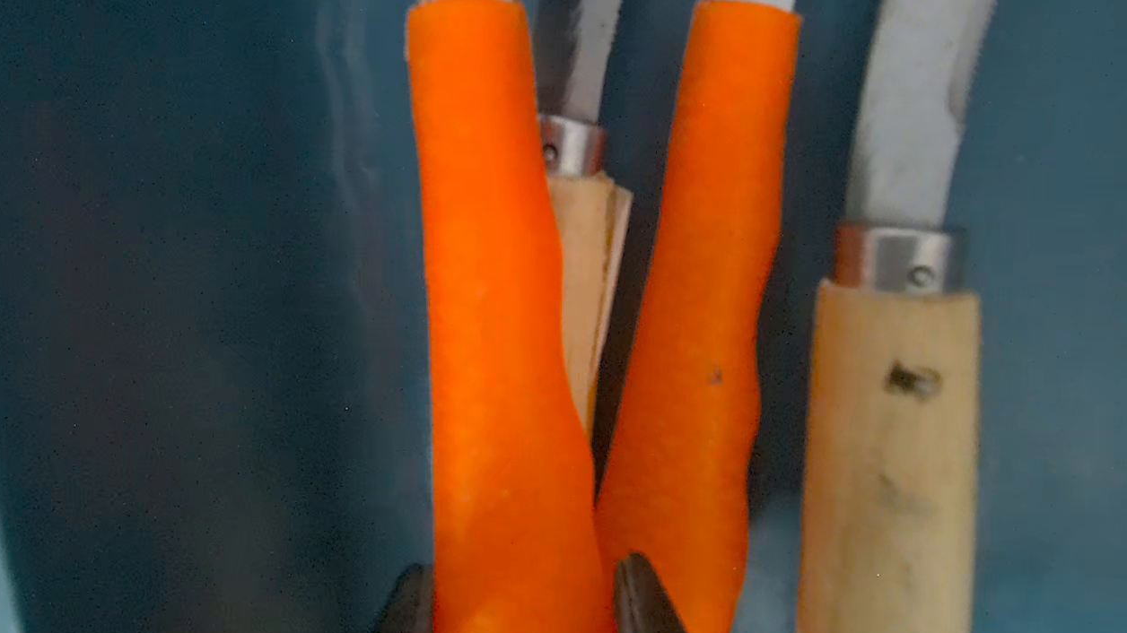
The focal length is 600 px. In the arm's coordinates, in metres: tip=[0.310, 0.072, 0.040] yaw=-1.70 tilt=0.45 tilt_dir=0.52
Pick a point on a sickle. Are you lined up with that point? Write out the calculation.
Sickle: at (490, 272)
Spot straight below the gripper: (528, 594)
Offset right in the picture: about -0.001 m
Offset up in the picture: about 0.049 m
Picture right, in the arm's axes = (cos(yaw), sin(yaw)) = (cos(-1.70), sin(-1.70)) = (-0.129, -0.992)
Picture up, in the arm's axes = (-sin(yaw), cos(yaw)) = (0.992, -0.129)
Move = offset right * picture right + offset up * picture up = -0.001 * (-0.129, -0.992) + 0.049 * (0.992, -0.129) = (0.049, -0.005) m
Target = tip + move = (0.310, 0.072) + (0.049, -0.005) = (0.359, 0.067) m
Length of the move = sqrt(0.049^2 + (-0.005)^2) = 0.049 m
Lined up (within 0.02 m)? 0.049 >= 0.02, so no
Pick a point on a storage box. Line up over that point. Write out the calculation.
Storage box: at (126, 179)
Spot straight below the gripper: (528, 594)
Offset right in the picture: about -0.051 m
Offset up in the picture: about 0.060 m
Picture right, in the arm's axes = (cos(yaw), sin(yaw)) = (cos(-1.70), sin(-1.70)) = (-0.129, -0.992)
Picture up, in the arm's axes = (-sin(yaw), cos(yaw)) = (0.992, -0.129)
Move = offset right * picture right + offset up * picture up = -0.051 * (-0.129, -0.992) + 0.060 * (0.992, -0.129) = (0.066, 0.043) m
Target = tip + move = (0.310, 0.072) + (0.066, 0.043) = (0.376, 0.115) m
Length of the move = sqrt(0.066^2 + 0.043^2) = 0.079 m
Lined up before the move (within 0.02 m)? 0.079 >= 0.02, so no
